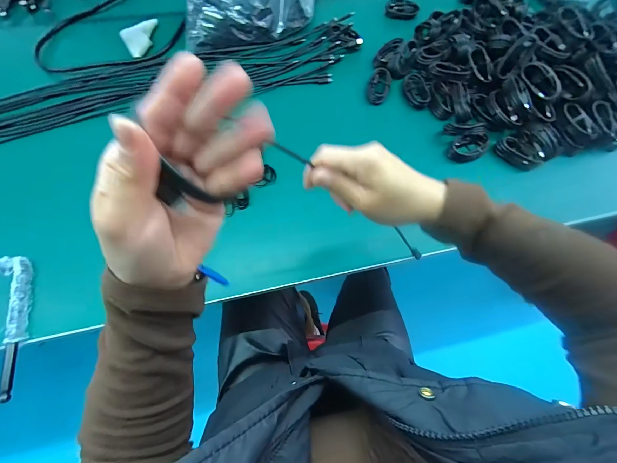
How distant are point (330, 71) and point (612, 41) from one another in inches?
18.34

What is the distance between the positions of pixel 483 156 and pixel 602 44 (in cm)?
25.8

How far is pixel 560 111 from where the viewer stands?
1.561 feet

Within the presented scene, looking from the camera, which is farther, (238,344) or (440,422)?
(238,344)

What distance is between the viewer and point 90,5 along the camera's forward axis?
23.77 inches

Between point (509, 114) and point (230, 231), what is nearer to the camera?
point (230, 231)

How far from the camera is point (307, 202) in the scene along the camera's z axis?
46.5 cm

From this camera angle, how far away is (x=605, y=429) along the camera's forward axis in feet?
0.480

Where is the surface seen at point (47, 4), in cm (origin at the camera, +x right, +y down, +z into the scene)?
(-53.3, -46.3, 57.2)

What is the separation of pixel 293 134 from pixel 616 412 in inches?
19.82

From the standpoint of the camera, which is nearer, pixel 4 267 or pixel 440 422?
pixel 440 422

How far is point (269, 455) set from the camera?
167 millimetres

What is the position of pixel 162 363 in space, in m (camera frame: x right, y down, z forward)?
(-0.117, 0.106, 0.225)

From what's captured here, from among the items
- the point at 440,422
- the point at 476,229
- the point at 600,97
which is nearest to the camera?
the point at 440,422

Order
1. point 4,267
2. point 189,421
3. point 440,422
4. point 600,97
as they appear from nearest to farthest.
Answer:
point 440,422
point 189,421
point 4,267
point 600,97

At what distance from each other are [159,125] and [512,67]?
1.977 ft

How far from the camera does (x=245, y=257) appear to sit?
1.453ft

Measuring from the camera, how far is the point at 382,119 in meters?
0.519

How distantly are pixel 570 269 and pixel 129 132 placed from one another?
0.329 meters

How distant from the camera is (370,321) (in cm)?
61.1

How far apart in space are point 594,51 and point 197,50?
698 mm

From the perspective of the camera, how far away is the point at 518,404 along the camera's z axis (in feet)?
0.586

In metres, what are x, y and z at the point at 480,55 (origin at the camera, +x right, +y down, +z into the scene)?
(0.313, -0.321, 0.511)
